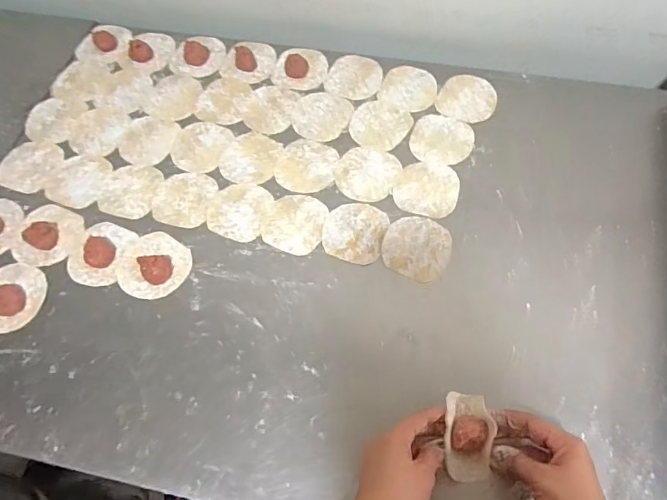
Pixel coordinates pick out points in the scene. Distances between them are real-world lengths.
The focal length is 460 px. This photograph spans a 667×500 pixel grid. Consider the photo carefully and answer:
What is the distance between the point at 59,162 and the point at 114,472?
1.332 ft

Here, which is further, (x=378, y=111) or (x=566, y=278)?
(x=378, y=111)

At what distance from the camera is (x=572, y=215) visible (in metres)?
0.544

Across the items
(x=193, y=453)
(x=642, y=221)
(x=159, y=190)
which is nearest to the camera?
(x=193, y=453)

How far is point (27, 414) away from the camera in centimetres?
51.2

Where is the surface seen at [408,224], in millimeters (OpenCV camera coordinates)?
(92, -31, 554)

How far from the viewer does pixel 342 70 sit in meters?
0.676

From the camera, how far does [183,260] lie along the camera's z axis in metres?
0.570

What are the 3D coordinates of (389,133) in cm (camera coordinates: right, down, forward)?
(7.6, -15.6, 61.9)

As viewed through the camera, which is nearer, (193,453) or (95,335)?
(193,453)

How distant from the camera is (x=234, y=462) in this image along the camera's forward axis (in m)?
0.468

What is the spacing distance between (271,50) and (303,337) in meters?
0.437

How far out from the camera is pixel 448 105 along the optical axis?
629 millimetres

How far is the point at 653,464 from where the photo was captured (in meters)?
0.418

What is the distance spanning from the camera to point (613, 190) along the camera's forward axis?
555mm

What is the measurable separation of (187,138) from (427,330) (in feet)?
1.350

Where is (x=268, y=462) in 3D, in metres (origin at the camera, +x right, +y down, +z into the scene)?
(-0.063, 0.210, 0.464)

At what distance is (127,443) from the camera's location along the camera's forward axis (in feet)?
1.612

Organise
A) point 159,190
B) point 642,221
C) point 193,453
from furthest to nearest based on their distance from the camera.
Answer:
point 159,190 > point 642,221 > point 193,453

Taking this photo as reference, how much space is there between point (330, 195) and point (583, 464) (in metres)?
0.391

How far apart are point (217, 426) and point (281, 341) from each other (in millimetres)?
106

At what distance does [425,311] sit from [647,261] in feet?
0.872

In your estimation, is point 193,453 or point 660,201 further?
point 660,201
